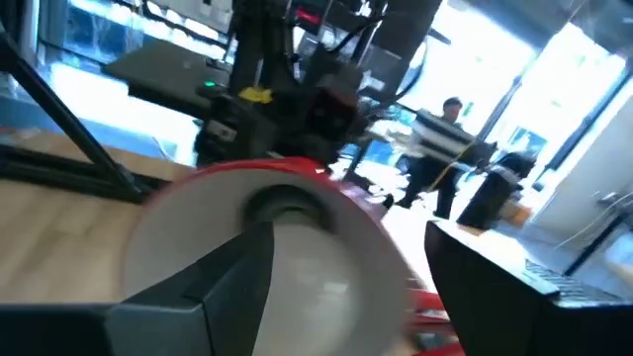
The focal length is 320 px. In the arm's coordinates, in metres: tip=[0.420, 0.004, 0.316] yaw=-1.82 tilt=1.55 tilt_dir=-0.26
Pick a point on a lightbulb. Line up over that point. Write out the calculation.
Lightbulb: pixel (316, 272)
Going straight down, the gripper lands at: (292, 342)
Gap right in the image ≈ 0.001 m
Gap up in the image ≈ 0.018 m
Image right, in the arm's axes = (cos(yaw), sin(yaw)) = (cos(-1.82), sin(-1.82)) = (-0.247, -0.969)
Image up, in the arm's axes = (-sin(yaw), cos(yaw)) = (0.969, -0.247)
Move = gap right * image right + gap up * image up = 0.001 * (-0.247, -0.969) + 0.018 * (0.969, -0.247) = (0.017, -0.005) m
New position = tip + move = (0.420, 0.004) + (0.017, -0.005) = (0.437, -0.001) m
Length of the move = sqrt(0.017^2 + (-0.005)^2) = 0.018 m
Lined up before moving (within 0.02 m)? 0.018 < 0.02, so yes
